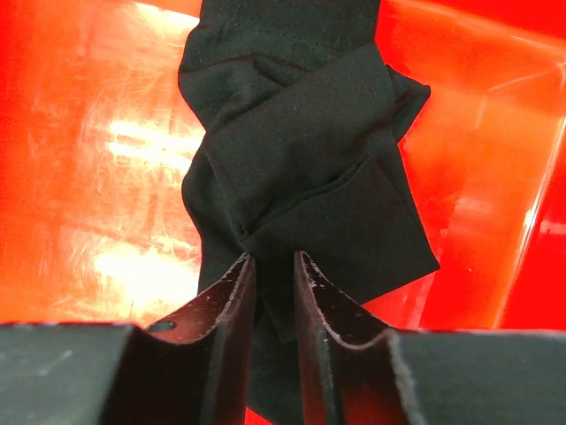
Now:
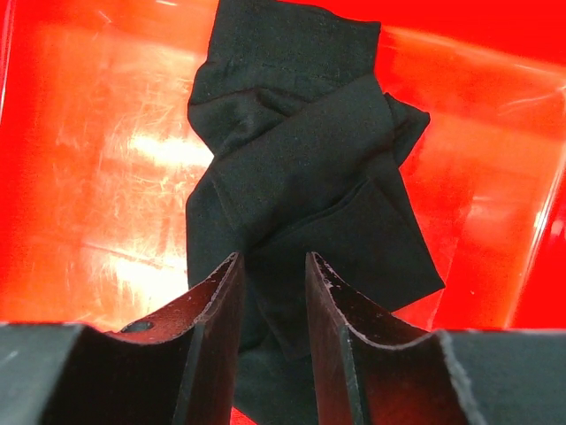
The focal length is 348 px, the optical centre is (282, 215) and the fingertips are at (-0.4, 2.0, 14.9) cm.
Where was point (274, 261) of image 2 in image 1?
[270, 240]
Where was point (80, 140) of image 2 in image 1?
[58, 108]
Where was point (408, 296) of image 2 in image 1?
[404, 277]
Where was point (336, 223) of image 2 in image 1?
[334, 201]
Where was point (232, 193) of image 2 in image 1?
[227, 166]
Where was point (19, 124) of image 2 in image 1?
out of view
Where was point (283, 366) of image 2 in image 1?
[277, 349]
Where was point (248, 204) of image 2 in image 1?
[244, 178]
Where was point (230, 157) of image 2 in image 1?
[225, 128]
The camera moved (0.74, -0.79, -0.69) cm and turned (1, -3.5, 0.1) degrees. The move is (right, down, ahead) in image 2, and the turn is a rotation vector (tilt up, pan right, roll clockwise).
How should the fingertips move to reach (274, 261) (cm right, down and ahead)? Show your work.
Same point in image 1: (270, 240)
Lens distortion: small
With the camera's turn undone = (270, 240) rotated by (-1, 3.5, -0.1) degrees = (291, 246)
Shift in x = 291 − 274 = 17 px
Pixels from centre = 291 − 282 = 9 px
Depth = (focal length × move right − pixels from centre × move ahead) / shift = (348 × 0.74 − 9 × (-0.69)) / 17 = (257.52 − (-6.21)) / 17 = 263.73 / 17 = 15.5 cm
Right of the camera = (x − centre x) × depth / focal length = (274 − 282) × 15.5 / 348 = -0.4 cm
Down from the camera = (y − centre y) × depth / focal length = (261 − 215) × 15.5 / 348 = 2.0 cm
Offset = (right, down, depth) − fingertips = (-0.4, 2.0, 15.5) − (-0.4, 2.0, 14.9) = (0.0, 0.0, 0.6) cm
Between the fingers? yes
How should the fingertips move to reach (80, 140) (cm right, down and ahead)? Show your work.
Same point in image 1: (58, 108)
Lens distortion: small
With the camera's turn undone = (58, 108) rotated by (-1, 3.5, -0.1) degrees = (88, 119)
Shift in y = 119 − 140 = -21 px
Pixels from centre = 119 − 215 = -96 px
Depth = (focal length × move down − pixels from centre × move ahead) / shift = (348 × (-0.79) − (-96) × (-0.69)) / (-21) = (-274.92 − 66.24) / (-21) = -341.16 / (-21) = 16.2 cm
Right of the camera ≈ -9.6 cm
Down from the camera ≈ -3.5 cm
Offset = (right, down, depth) − fingertips = (-9.6, -3.5, 16.2) − (-0.4, 2.0, 14.9) = (-9.2, -5.5, 1.3) cm
Between the fingers? no
